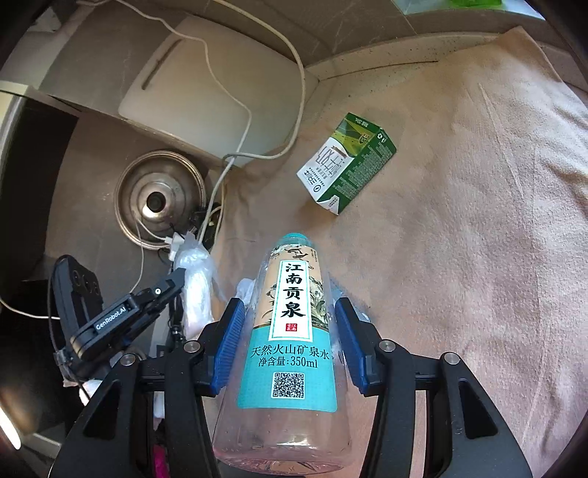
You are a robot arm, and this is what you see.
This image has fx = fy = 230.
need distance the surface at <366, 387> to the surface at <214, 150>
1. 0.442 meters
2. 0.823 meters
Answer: 1. 0.442 meters
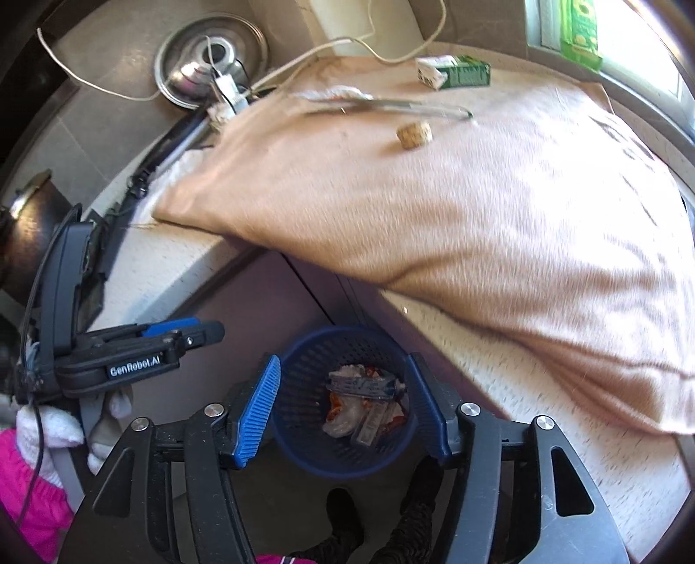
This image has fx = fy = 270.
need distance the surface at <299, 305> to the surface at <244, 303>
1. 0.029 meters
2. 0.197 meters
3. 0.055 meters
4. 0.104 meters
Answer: 4. 0.104 meters
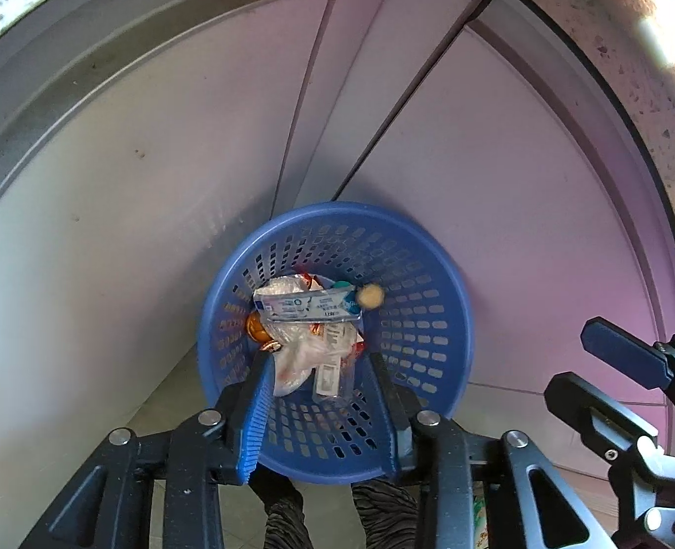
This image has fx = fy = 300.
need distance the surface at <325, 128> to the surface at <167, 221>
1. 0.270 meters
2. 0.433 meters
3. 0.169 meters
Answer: 3. 0.169 meters
